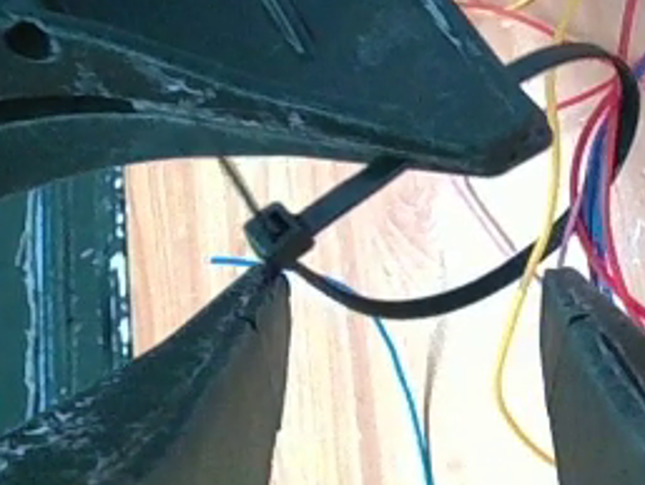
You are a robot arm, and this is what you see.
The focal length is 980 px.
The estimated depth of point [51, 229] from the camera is 50 centimeters.
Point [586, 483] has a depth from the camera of 12 centimeters.
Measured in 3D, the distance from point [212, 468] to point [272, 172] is 29 centimeters.
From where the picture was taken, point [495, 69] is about 15 centimeters away.
